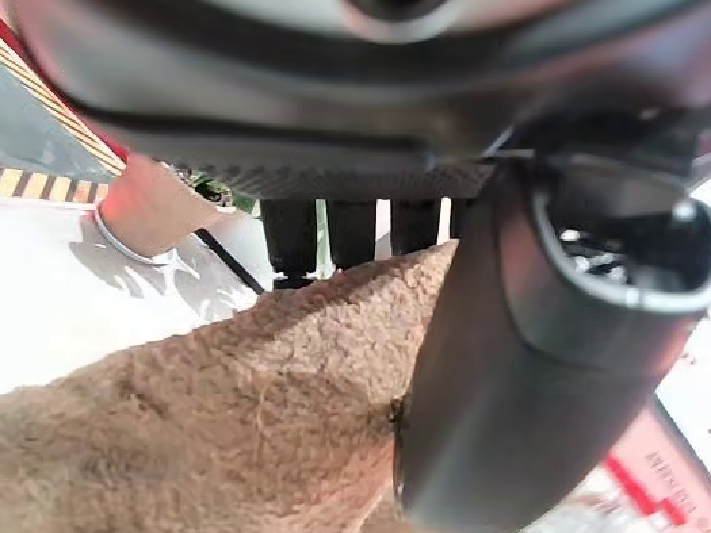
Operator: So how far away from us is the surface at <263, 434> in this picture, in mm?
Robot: Roughly 93mm.
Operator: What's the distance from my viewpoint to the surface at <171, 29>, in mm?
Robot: Estimated at 49mm.
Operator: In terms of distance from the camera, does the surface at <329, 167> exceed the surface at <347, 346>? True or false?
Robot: false
